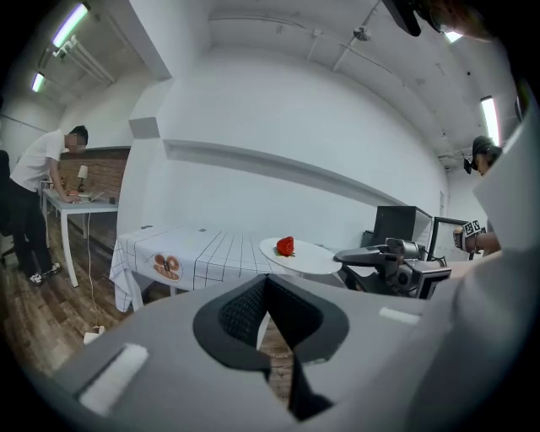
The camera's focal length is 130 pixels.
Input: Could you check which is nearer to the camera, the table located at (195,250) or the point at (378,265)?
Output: the point at (378,265)
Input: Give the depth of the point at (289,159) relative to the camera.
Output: approx. 903 mm
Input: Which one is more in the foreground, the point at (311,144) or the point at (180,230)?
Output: the point at (180,230)
